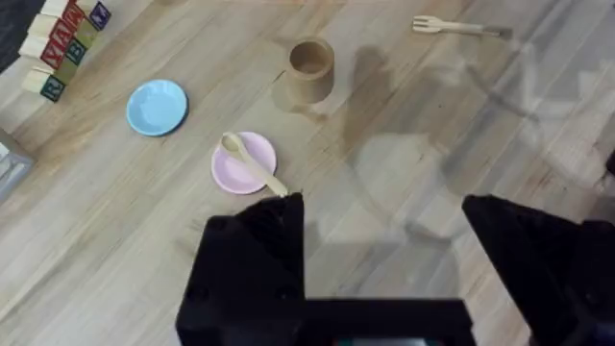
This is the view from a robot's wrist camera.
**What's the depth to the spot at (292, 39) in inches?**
approx. 18.9 inches

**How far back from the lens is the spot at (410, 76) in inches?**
approx. 17.9 inches

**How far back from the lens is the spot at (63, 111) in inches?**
approx. 18.6 inches

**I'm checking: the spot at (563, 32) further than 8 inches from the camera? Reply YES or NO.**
YES

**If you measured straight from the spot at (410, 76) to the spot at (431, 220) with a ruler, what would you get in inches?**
approx. 7.4 inches

